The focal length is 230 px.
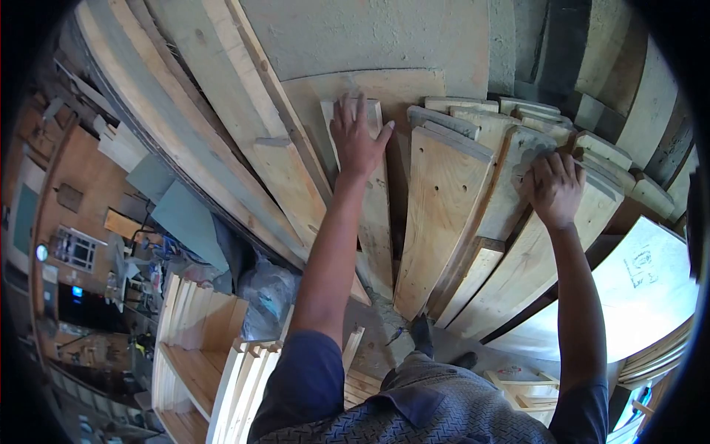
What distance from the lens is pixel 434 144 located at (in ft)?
1.12

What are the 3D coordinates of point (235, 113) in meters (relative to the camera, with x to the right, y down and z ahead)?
(-0.276, -0.259, 0.437)

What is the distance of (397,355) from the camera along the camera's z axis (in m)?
1.18

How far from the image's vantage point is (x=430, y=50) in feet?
0.93

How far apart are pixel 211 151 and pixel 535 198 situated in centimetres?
73.6

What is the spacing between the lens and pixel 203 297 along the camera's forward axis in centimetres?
63.9

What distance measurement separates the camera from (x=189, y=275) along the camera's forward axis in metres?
2.08

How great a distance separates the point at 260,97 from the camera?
38.1 cm

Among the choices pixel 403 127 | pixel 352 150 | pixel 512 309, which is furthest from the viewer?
pixel 512 309

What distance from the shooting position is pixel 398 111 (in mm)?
453

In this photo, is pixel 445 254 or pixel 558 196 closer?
pixel 558 196

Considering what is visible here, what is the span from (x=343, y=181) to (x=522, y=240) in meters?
0.40

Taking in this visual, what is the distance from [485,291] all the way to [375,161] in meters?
0.56

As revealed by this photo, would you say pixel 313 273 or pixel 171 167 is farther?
pixel 171 167

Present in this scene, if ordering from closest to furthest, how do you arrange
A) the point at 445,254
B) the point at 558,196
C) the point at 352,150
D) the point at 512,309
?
1. the point at 558,196
2. the point at 352,150
3. the point at 445,254
4. the point at 512,309

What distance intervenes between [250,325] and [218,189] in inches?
39.88

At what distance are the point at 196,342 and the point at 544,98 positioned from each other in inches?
52.56

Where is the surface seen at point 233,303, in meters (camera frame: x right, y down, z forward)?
(-0.468, 0.303, 0.771)

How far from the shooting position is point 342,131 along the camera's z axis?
38.8cm

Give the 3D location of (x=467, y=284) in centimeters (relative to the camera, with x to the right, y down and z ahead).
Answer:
(36.3, 19.2, 66.3)

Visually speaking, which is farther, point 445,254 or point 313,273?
point 445,254

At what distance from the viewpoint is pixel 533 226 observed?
1.183 ft

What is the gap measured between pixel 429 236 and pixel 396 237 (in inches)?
11.90
